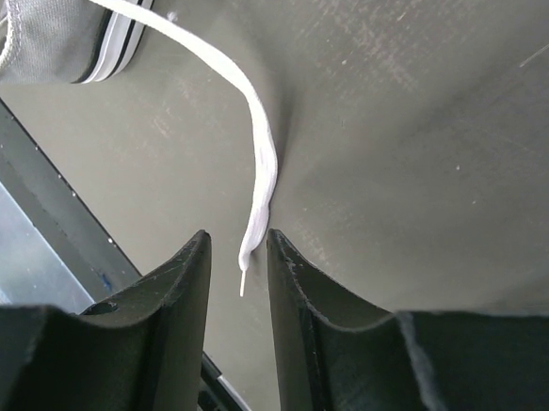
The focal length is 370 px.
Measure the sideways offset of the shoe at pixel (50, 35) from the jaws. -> Left: 8.0 centimetres.
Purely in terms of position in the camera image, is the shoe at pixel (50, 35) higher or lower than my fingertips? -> Higher.
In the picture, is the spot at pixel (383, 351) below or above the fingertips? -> Below.
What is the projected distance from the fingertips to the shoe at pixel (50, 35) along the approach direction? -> ~7.1 centimetres.
